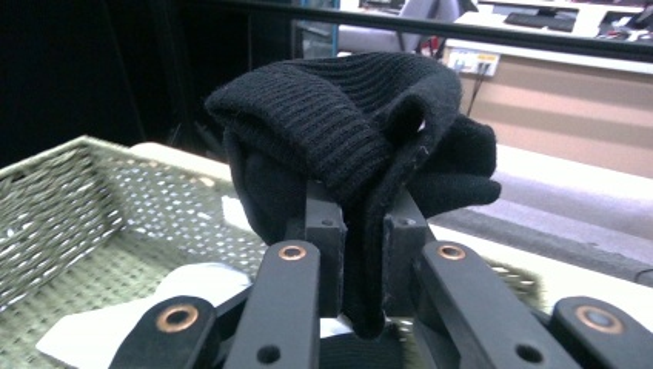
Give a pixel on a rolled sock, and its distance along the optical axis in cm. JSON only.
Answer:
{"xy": [362, 139], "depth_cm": 9.8}

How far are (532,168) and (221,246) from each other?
2009mm

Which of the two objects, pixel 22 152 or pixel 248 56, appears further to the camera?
pixel 248 56

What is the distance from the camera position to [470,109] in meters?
1.339

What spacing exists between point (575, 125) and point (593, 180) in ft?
2.553

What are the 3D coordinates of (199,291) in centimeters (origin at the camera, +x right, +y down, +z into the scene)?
(-10.9, 9.2, 28.7)

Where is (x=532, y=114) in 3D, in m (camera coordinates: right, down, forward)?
(0.781, -0.264, 1.261)

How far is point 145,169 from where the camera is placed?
0.943ft

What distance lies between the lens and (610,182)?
69.68 inches

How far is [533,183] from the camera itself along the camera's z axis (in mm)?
1743

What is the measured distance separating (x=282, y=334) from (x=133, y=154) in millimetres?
283

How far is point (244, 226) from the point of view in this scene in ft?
0.911

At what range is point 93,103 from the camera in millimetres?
1109

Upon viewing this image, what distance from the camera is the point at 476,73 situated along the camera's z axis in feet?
4.125

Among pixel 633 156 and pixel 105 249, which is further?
pixel 633 156

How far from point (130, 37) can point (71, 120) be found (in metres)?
0.355

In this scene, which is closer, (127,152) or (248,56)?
(127,152)

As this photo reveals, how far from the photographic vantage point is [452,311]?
0.058 meters
